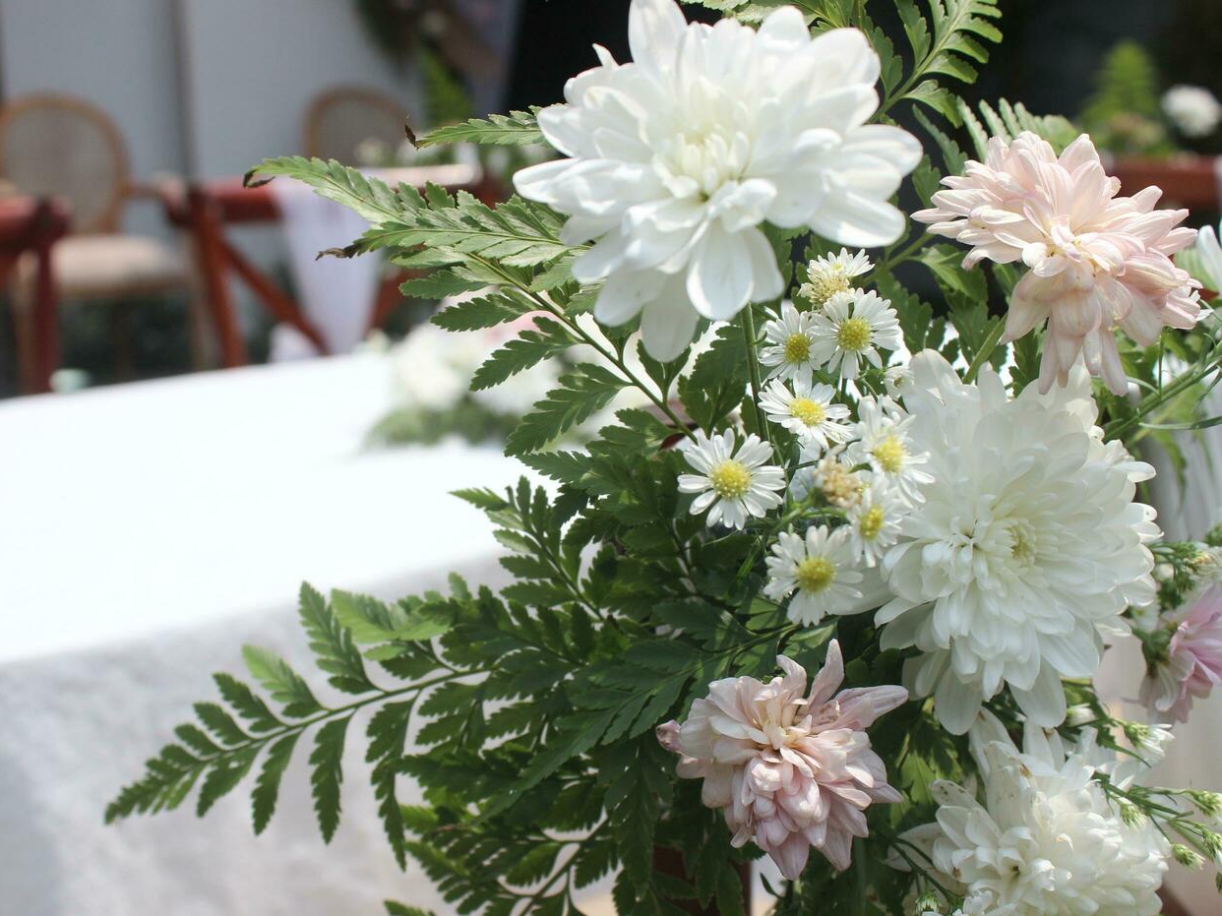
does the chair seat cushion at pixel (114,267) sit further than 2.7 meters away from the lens Yep
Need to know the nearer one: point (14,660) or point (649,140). Point (649,140)
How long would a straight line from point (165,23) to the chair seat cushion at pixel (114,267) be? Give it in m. 1.60 meters
